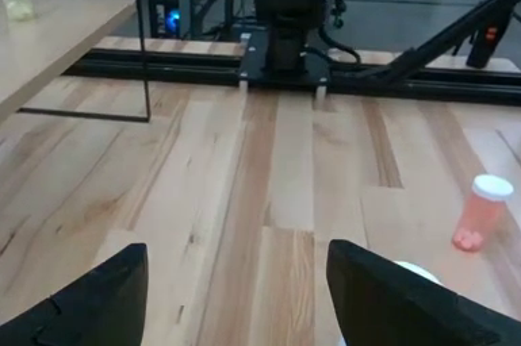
(1) What would a ruler say the orange bottle is, lengthwise? Tell me briefly.
Solution: Maybe 65 mm.
(2) please estimate depth for the orange bottle
Tell me briefly.
Solution: Approximately 329 mm.
